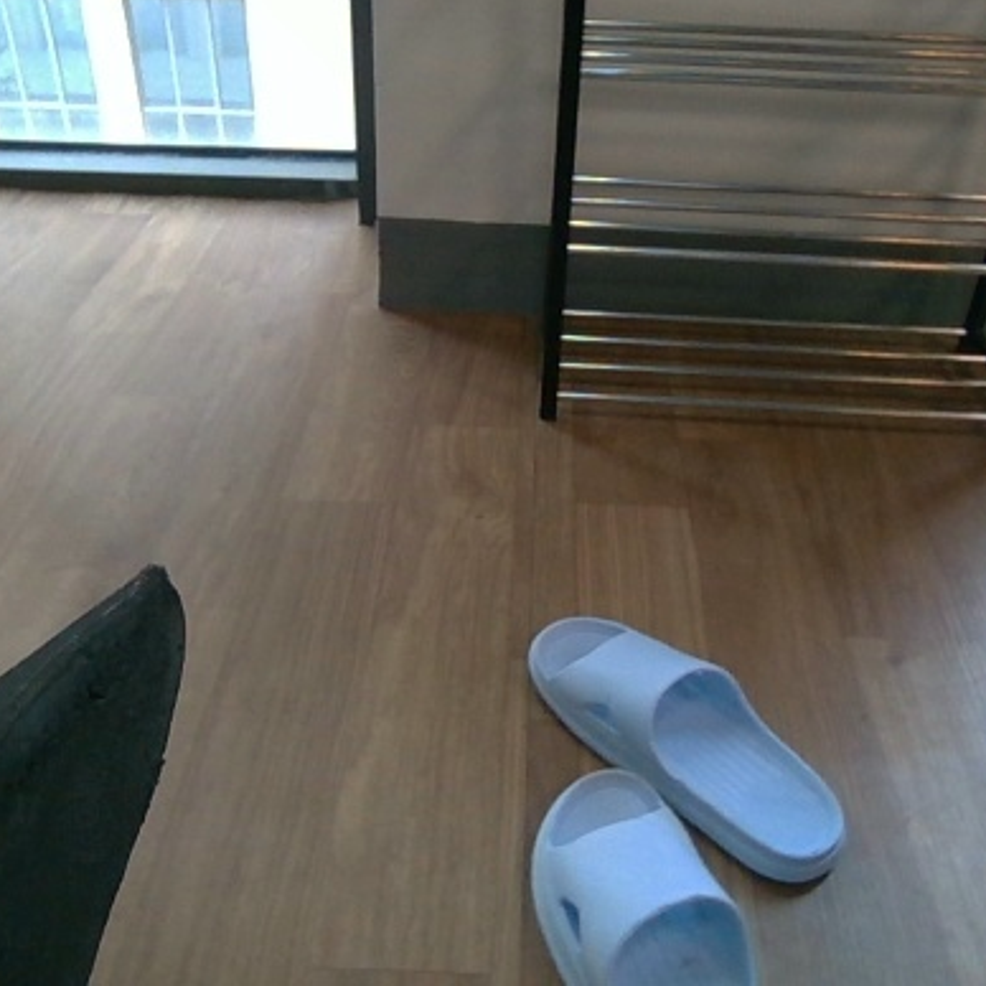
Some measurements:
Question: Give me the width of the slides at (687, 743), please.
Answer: 3.5 inches.

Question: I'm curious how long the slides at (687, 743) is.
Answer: 9.4 inches.

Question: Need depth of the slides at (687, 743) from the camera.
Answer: 26.7 inches.

